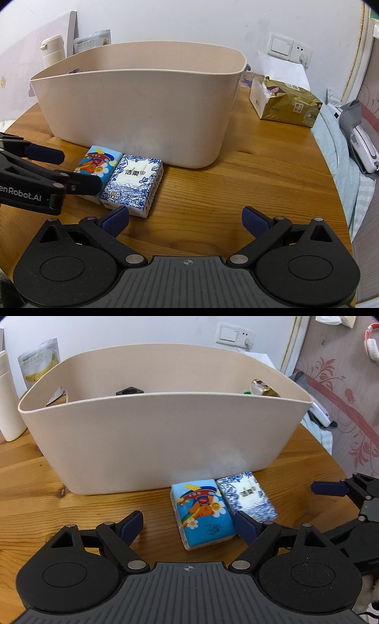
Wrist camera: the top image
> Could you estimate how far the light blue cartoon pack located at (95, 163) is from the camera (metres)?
0.180 metres
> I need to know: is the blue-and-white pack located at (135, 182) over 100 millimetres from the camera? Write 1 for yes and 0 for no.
1
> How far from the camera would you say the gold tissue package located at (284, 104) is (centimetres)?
27.5 centimetres
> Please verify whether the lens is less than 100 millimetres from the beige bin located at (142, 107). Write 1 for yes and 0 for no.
0
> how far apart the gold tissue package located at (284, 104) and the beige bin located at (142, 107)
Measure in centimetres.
26.0 centimetres
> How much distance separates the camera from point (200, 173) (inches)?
8.2 inches
